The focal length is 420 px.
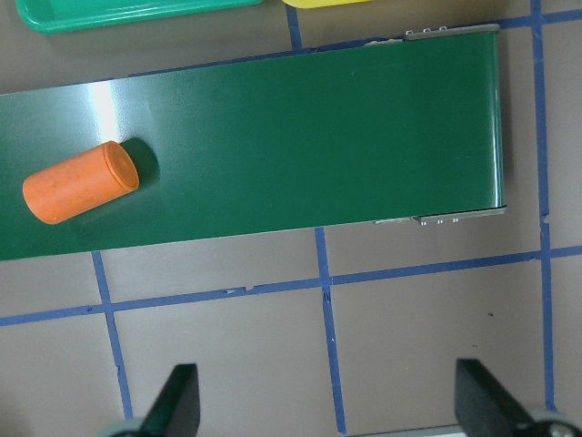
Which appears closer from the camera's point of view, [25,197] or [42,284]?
[25,197]

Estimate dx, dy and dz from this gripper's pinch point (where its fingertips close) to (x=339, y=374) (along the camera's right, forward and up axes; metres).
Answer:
(0.042, 0.322, -0.120)

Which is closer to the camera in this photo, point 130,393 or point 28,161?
point 28,161

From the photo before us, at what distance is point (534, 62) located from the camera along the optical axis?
42.0cm

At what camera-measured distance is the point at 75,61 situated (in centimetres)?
43.1

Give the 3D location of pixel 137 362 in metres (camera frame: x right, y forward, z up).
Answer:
(-0.178, 0.486, -0.166)

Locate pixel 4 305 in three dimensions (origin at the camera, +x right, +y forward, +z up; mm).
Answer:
(-328, 478, -99)

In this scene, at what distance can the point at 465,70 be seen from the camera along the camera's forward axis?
0.358 m

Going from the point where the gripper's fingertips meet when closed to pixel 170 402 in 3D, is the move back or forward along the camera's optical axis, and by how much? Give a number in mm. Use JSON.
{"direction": "back", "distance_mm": 41}

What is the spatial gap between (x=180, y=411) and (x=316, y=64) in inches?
12.12

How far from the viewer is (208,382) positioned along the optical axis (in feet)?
1.601

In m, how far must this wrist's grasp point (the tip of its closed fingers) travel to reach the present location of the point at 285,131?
0.250

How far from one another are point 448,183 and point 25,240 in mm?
390

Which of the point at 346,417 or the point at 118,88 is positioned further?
the point at 346,417

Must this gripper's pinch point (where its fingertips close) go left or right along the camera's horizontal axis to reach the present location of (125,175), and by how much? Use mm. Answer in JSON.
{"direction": "left", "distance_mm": 155}

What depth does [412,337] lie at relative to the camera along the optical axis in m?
0.473

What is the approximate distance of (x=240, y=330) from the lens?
0.476 metres

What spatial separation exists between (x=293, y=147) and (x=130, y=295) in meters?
0.254

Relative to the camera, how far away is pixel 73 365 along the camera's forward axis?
48.8 centimetres

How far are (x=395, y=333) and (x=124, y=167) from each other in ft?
1.081

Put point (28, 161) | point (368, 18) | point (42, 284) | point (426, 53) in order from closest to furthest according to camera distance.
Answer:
point (426, 53) → point (28, 161) → point (368, 18) → point (42, 284)

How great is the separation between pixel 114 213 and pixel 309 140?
0.190 meters

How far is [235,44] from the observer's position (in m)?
0.425

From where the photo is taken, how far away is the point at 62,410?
1.635 ft

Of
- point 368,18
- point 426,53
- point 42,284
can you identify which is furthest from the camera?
point 42,284

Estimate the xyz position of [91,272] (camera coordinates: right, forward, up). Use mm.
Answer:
(-223, 468, -60)

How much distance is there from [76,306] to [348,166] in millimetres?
342
